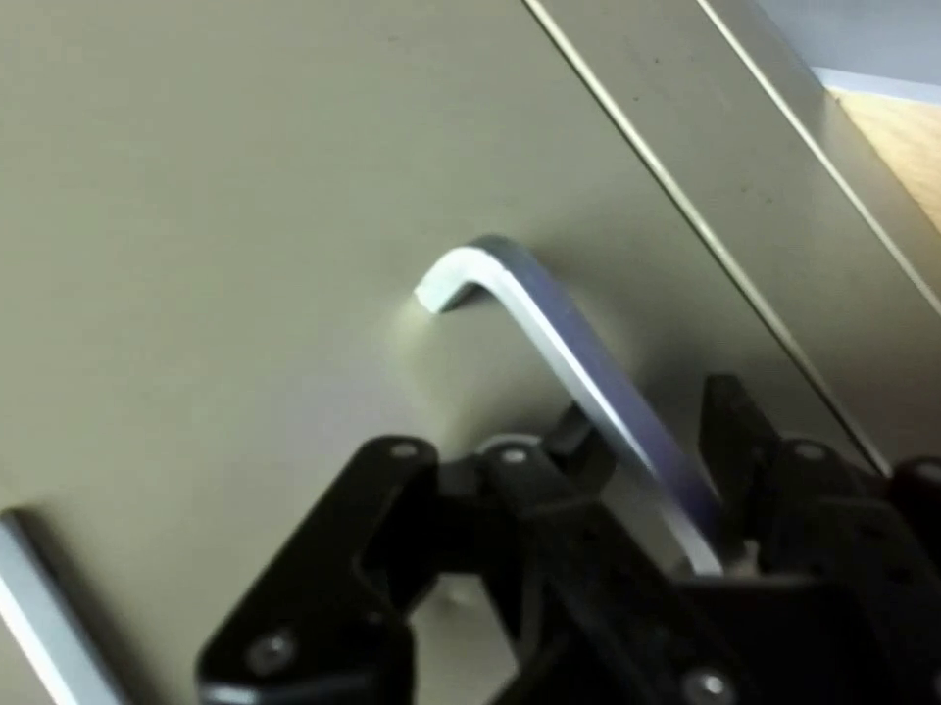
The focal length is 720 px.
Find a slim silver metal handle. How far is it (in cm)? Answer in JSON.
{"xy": [494, 265], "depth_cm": 14.2}
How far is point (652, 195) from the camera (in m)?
0.232
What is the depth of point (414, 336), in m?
0.160
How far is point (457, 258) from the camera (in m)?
0.150
